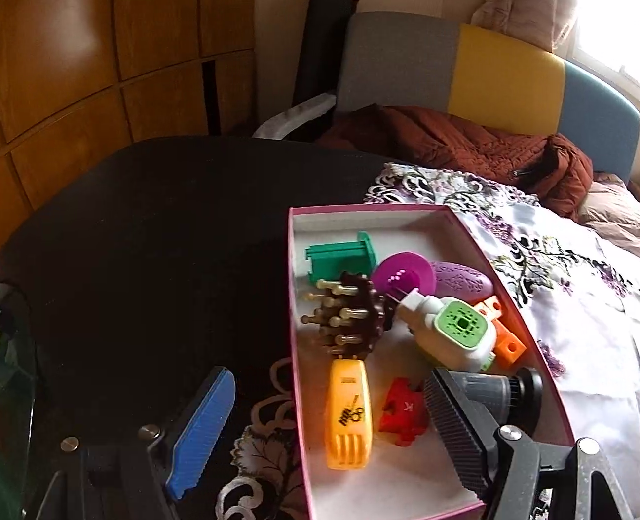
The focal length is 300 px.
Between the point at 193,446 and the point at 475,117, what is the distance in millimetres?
1047

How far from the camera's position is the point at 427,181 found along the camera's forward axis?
423 mm

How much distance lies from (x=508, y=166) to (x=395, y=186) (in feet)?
1.321

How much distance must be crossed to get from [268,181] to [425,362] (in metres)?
0.334

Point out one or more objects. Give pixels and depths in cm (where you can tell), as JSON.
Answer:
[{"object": "brown spiked brush", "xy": [351, 317], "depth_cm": 19.4}, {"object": "wooden wardrobe", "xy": [64, 51]}, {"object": "green block", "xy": [341, 258], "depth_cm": 25.8}, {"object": "rust quilted jacket", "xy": [459, 145], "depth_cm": 67.0}, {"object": "black round table", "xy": [148, 239], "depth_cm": 33.9}, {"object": "embroidered cloth", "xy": [597, 337]}]

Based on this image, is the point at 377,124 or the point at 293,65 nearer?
the point at 377,124

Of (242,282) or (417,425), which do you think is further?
(242,282)

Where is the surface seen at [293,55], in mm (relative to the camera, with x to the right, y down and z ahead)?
(-125, -947, 1166)

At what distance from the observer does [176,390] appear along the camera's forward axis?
0.200m

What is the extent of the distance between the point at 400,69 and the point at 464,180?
645mm

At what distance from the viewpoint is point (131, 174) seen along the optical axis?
1.602ft

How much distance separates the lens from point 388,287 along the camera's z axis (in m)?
0.235

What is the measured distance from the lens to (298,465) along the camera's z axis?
0.528 ft

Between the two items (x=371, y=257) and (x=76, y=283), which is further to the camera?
(x=76, y=283)

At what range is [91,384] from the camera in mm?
197

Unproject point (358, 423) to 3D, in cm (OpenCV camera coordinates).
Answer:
(2.2, 9.2, 15.4)

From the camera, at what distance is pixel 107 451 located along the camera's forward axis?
0.058 m

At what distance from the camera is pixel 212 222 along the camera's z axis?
360 mm
